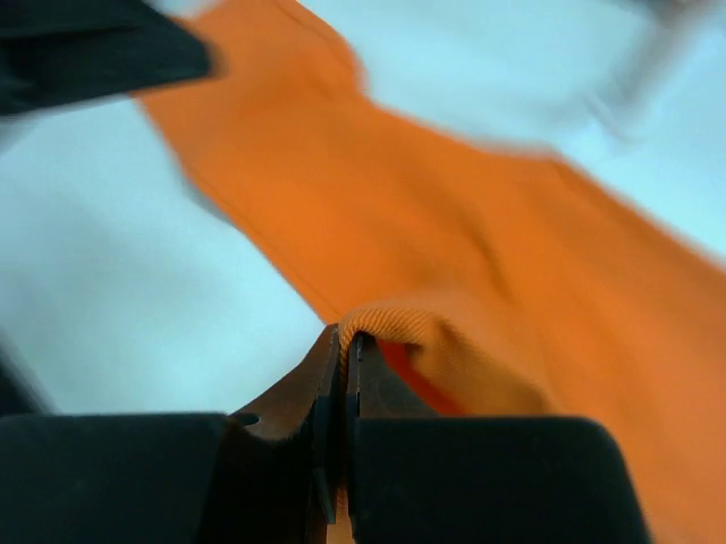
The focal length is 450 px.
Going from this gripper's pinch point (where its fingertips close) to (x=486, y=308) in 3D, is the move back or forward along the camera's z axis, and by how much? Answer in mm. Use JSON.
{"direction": "forward", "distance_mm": 217}

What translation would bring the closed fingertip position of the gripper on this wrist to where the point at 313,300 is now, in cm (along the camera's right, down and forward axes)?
(-4.2, 0.4, 26.0)

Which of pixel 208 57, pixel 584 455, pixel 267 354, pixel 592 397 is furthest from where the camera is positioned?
pixel 267 354

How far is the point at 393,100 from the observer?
49.4 cm

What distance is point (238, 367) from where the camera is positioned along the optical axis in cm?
40.0

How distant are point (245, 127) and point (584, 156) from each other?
0.338 metres

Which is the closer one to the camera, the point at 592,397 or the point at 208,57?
the point at 208,57

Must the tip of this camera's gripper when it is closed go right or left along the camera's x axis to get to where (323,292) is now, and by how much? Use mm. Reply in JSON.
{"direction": "left", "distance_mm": 32}

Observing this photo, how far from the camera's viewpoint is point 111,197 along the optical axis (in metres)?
0.497

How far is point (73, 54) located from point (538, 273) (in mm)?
337

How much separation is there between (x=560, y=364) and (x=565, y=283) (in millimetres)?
67

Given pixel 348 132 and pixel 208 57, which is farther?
pixel 348 132

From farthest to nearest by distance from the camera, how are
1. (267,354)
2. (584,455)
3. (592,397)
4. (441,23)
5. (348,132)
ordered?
(441,23) > (348,132) > (267,354) > (592,397) > (584,455)

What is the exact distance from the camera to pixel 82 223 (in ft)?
1.603

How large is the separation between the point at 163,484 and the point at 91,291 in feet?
1.637

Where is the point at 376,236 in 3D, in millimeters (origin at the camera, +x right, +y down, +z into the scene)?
(10, -36, 415)

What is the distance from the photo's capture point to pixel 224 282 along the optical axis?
435 millimetres

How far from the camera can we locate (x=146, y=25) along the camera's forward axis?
0.549 ft

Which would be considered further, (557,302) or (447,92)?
(447,92)

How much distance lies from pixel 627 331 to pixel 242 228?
1.175 ft

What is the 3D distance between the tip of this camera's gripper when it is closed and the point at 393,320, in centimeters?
2.0

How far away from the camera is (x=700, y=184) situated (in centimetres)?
40.6

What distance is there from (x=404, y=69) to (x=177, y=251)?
32.0cm

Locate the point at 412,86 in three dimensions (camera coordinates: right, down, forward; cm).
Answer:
(5.3, -21.0, 49.8)

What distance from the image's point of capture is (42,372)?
0.427 meters

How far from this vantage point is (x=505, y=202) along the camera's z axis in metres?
0.394

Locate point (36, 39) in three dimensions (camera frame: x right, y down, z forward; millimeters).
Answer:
(-111, -80, 150)
